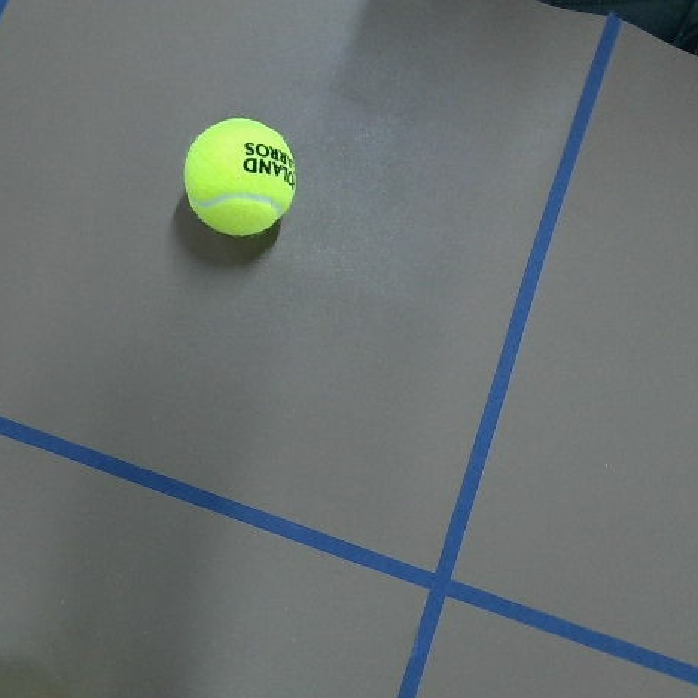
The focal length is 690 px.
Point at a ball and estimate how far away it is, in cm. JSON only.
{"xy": [238, 164], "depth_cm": 38.7}
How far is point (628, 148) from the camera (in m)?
0.466
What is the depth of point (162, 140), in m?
0.457
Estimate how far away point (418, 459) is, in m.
0.425
